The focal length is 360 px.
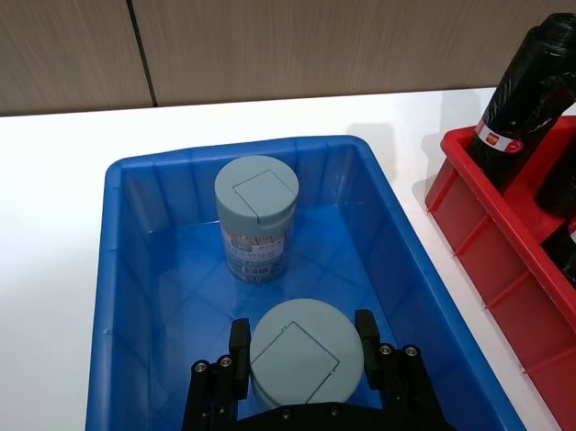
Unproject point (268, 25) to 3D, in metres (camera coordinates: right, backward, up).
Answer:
(-0.018, -0.341, 0.182)

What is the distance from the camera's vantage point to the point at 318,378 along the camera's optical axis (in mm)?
155

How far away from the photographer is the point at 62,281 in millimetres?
251

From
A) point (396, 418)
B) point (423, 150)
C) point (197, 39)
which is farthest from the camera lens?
point (423, 150)

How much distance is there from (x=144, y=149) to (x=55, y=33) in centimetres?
11.8

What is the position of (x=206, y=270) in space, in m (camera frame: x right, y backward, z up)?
(-0.058, -0.258, -0.039)

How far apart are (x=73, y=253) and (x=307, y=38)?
28.8cm

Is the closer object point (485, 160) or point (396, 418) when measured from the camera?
point (396, 418)

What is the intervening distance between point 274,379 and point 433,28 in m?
0.388

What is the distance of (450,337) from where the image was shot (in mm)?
178

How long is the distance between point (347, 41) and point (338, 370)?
33.1 cm

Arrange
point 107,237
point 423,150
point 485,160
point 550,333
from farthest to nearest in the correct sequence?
point 423,150 > point 485,160 > point 550,333 > point 107,237

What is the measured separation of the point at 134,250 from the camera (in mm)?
221

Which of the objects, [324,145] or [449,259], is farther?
[449,259]

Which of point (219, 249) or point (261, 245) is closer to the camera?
point (261, 245)

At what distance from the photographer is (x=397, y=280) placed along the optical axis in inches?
8.80

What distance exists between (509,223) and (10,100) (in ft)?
1.422

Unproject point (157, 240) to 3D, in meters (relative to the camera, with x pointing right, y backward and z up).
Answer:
(-0.097, -0.268, -0.019)

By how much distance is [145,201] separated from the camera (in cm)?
24.8

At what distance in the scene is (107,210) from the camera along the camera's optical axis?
0.664 feet

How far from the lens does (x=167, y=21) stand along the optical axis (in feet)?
1.044

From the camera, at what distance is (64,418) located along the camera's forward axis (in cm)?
20.2

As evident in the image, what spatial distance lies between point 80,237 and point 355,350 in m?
0.224
